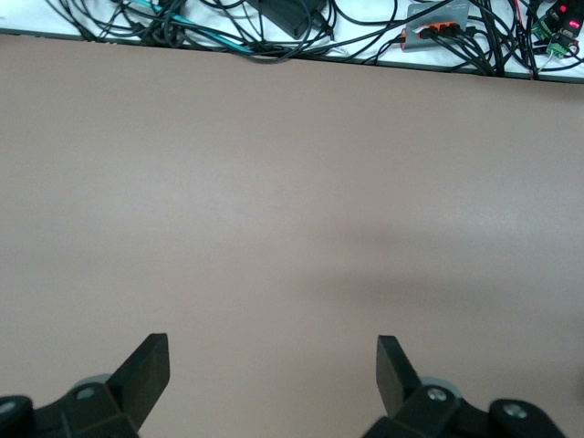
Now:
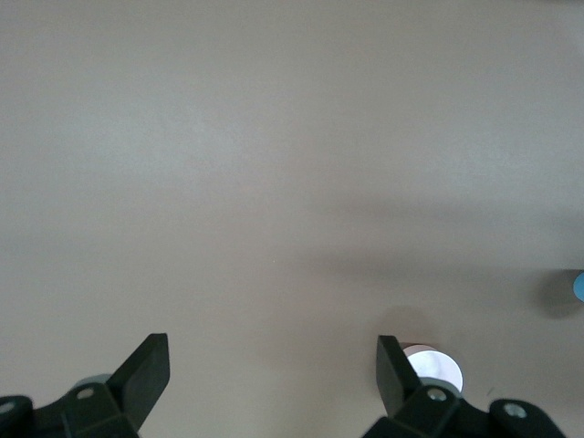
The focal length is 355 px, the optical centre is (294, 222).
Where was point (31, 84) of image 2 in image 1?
[73, 172]
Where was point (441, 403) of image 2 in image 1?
on the gripper
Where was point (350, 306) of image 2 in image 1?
[377, 397]
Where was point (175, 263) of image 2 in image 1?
[199, 348]
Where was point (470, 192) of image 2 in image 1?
[499, 281]
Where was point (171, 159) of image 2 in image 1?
[200, 244]
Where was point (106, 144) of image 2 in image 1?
[138, 229]
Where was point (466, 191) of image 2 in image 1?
[495, 280]
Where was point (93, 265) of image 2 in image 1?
[116, 349]
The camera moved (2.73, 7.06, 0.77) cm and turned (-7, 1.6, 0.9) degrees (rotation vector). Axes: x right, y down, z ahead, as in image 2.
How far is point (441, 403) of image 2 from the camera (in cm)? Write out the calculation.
Same point in image 1: it moves with the camera, so can't triangulate
Depth by eye ≈ 10.0 cm
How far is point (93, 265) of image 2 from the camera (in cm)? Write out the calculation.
Same point in image 1: (116, 349)
Lens distortion: small
Without the rotation = (116, 349) rotated by (7, -1.6, -0.9) degrees = (112, 306)
Shift in y = 306 − 265 = 41 px
Pixels from centre = 306 − 222 = 84 px
Depth = (focal length × move down − pixels from centre × move ahead) ÷ shift = (355 × 7.06 − 84 × 0.77) ÷ 41 = (2506.3 − 64.68) ÷ 41 = 2441.62 ÷ 41 = 59.6 cm
